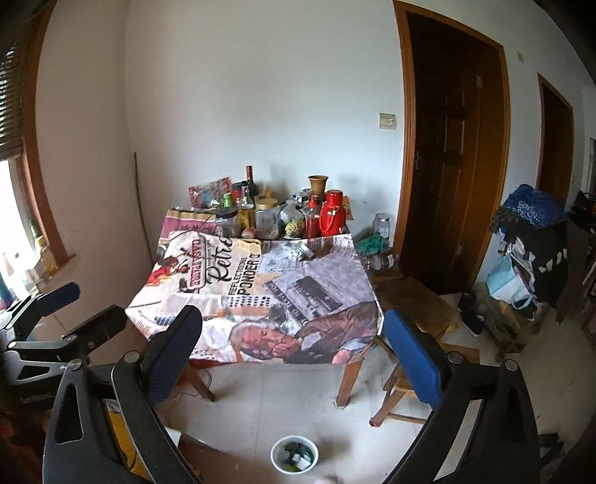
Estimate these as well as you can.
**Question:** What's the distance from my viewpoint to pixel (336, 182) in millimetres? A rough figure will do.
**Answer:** 1138 mm

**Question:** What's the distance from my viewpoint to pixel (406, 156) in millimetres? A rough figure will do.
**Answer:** 1032 mm

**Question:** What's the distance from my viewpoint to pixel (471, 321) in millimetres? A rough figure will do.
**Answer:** 1167 mm

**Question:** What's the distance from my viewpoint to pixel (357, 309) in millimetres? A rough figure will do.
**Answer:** 571 mm

